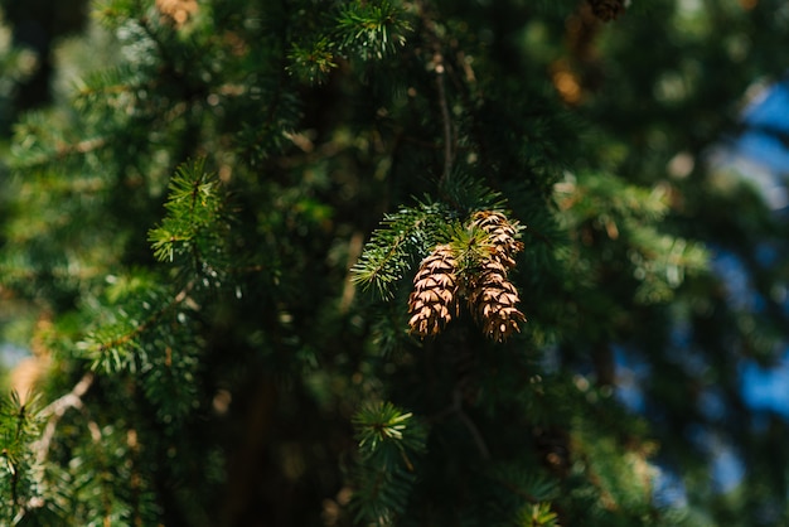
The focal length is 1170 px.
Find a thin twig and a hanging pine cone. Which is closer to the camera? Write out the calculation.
Thin twig: pixel (444, 116), depth ≈ 85.2 cm
Hanging pine cone: pixel (434, 293), depth ≈ 70.4 cm
Compare the depths: 70.4 < 85.2
Closer to the camera: hanging pine cone
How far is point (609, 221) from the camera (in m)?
1.076
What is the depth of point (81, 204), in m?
1.131
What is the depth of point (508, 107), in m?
0.898
